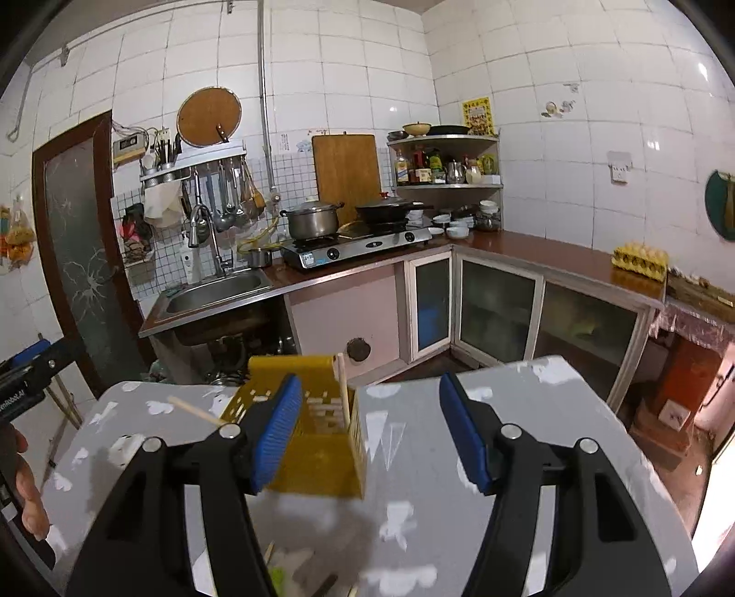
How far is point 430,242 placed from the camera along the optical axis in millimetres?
1484

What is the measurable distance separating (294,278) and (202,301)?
1.358 ft

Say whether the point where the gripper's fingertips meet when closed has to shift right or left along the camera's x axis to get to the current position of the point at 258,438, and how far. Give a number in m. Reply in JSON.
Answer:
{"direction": "left", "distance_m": 0.034}

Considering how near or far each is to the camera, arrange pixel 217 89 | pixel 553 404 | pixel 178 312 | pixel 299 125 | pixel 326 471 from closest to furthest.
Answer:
1. pixel 326 471
2. pixel 553 404
3. pixel 178 312
4. pixel 217 89
5. pixel 299 125

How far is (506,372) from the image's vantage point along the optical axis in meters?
0.466

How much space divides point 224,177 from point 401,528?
1.568m

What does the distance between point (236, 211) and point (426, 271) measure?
1042 mm

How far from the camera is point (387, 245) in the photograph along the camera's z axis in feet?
4.360

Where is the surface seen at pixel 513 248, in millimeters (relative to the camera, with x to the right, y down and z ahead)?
(733, -270, 1278)

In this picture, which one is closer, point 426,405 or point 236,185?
point 426,405

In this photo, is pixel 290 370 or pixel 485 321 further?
pixel 485 321

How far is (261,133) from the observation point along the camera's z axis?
1.297 m

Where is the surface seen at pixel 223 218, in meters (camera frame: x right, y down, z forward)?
(-0.741, -0.426, 1.268)

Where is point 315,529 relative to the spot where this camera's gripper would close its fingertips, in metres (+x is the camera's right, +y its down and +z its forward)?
(-0.063, 0.230, 0.118)

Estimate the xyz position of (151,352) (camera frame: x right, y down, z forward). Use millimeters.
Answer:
(-1295, 300, 1303)

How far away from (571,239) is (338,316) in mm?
1383

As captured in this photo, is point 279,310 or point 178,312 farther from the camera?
point 279,310

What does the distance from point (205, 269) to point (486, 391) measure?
4.836 feet

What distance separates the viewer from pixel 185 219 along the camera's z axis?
122.0 centimetres

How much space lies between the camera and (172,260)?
125.8cm

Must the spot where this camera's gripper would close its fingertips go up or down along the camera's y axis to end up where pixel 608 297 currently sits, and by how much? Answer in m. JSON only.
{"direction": "up", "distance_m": 0.051}

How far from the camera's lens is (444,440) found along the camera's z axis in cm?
35.6

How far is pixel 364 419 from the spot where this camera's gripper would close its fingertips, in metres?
0.318

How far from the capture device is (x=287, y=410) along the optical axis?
3.80 inches

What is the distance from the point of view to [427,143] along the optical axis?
162.5cm

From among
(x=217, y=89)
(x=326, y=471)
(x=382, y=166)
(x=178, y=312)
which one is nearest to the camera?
(x=326, y=471)

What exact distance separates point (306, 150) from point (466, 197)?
3.714 ft
